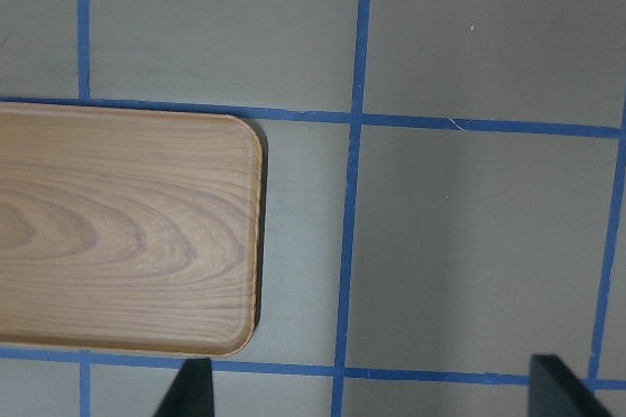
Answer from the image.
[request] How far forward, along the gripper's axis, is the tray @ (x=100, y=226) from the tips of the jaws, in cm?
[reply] About 32.1 cm along the axis.
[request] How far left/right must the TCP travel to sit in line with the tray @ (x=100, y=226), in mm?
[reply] I'd say 225 mm to the left.
